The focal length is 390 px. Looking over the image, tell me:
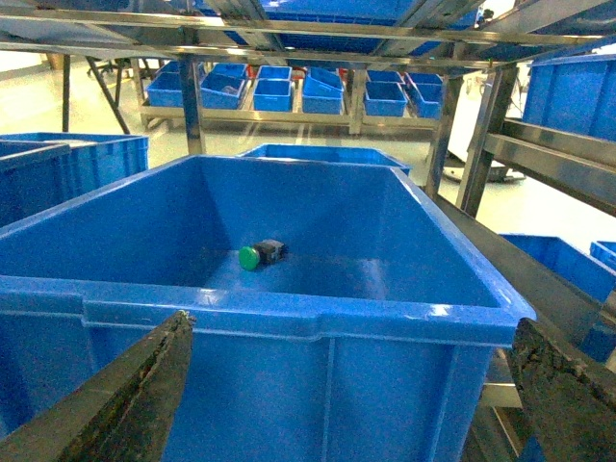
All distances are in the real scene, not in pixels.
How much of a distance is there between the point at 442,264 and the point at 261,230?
415mm

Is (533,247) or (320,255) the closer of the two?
(320,255)

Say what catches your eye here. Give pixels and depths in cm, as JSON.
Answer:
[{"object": "green button", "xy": [257, 255], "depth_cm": 61.6}]

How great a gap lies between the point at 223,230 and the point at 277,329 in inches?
20.49

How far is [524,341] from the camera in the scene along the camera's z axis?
0.094 metres

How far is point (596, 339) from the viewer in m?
0.438

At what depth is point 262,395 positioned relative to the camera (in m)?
0.225

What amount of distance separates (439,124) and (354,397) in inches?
36.54

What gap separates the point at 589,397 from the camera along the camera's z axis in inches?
2.92

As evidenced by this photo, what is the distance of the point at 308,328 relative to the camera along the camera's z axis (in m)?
0.194

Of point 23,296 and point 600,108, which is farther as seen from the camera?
point 600,108

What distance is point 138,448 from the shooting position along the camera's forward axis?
0.076 meters

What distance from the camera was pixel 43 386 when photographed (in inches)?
9.04

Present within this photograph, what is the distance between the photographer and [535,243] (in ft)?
4.353

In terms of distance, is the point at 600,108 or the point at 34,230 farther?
the point at 600,108

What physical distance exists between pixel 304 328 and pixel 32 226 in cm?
24.3

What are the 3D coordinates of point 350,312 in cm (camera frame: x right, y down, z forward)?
(1.9, 3.8, 19.9)

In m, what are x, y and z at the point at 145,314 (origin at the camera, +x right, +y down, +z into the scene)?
(-0.085, 0.038, 0.195)
